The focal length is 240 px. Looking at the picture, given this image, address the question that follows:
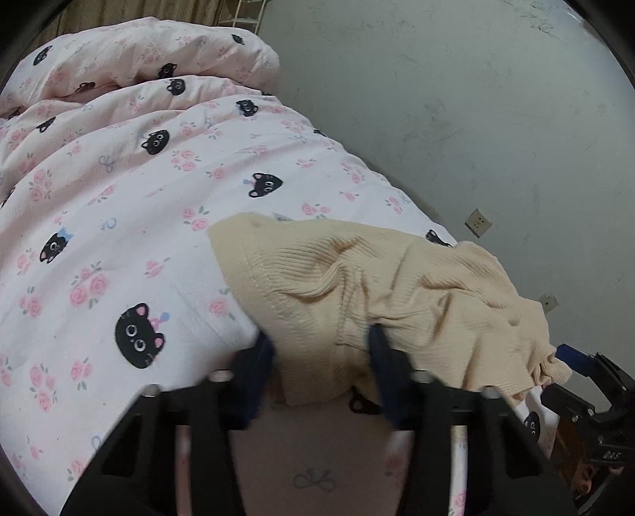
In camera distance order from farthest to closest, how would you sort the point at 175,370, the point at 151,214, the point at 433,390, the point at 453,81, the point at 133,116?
the point at 453,81 → the point at 133,116 → the point at 151,214 → the point at 175,370 → the point at 433,390

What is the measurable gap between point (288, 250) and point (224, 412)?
0.239 ft

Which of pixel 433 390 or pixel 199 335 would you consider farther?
pixel 199 335

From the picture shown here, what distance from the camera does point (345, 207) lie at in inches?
7.41

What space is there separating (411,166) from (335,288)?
97.8 cm

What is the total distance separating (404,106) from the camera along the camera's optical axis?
30.81 inches

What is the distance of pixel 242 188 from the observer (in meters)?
0.173

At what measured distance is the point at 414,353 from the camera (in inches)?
4.02

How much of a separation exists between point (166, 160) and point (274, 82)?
11.73 inches

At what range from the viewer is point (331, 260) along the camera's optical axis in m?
0.122

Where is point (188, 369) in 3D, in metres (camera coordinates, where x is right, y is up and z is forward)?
(-0.059, -0.046, 0.093)

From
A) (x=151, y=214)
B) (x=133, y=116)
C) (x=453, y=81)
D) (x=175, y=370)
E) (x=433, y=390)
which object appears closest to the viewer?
(x=433, y=390)

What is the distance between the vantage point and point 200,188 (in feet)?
0.531

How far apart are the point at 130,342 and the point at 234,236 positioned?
7.7cm

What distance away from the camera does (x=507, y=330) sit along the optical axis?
102mm

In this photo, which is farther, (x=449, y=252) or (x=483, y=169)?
(x=483, y=169)

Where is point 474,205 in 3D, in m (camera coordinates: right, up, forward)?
(0.603, 0.245, 0.777)

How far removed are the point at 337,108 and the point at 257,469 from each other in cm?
127.9

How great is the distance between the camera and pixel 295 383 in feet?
0.328

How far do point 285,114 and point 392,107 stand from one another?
0.791 m

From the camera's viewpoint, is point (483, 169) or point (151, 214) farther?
point (483, 169)

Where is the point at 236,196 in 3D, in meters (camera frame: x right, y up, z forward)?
(-0.059, 0.053, 0.167)

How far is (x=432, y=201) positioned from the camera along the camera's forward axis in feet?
2.983
